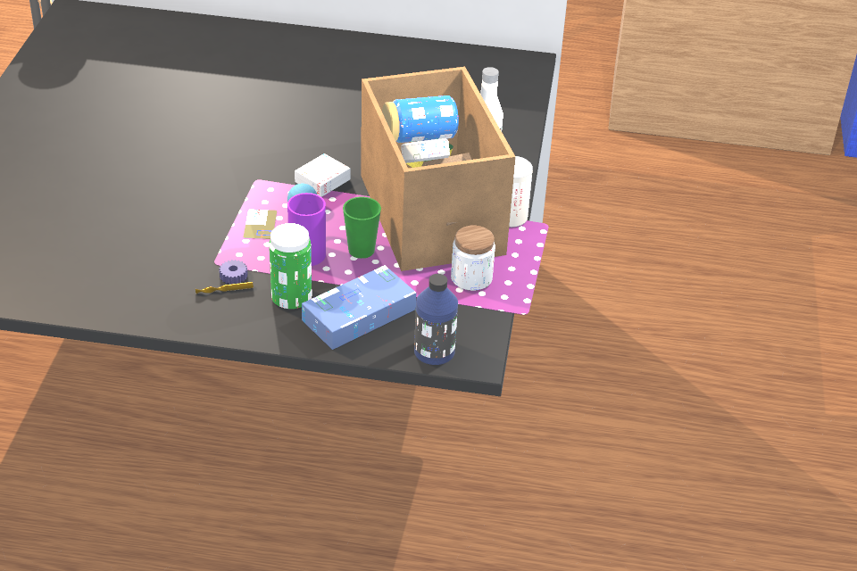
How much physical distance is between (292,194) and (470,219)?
1.158 feet

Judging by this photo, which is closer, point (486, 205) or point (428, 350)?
point (428, 350)

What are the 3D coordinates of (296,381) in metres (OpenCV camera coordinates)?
(-0.296, 0.216, 3.294)

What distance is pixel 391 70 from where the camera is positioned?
3154 millimetres

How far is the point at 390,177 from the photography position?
260.6cm

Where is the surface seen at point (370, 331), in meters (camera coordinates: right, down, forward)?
(-0.100, 0.079, 2.511)

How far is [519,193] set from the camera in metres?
2.694

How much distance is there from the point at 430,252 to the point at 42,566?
1.004 metres

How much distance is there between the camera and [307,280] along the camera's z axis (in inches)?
99.32

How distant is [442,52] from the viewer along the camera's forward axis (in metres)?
3.218

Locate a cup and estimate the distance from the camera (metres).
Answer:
(361,226), 2.603 metres

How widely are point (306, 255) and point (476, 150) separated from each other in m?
0.440

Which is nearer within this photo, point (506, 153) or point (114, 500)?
point (506, 153)

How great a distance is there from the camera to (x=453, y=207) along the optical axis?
8.455 feet

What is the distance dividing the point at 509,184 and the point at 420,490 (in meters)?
0.790

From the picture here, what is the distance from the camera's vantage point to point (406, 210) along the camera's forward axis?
2.552 m

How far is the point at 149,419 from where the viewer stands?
10.454 ft

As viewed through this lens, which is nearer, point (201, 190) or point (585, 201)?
point (201, 190)
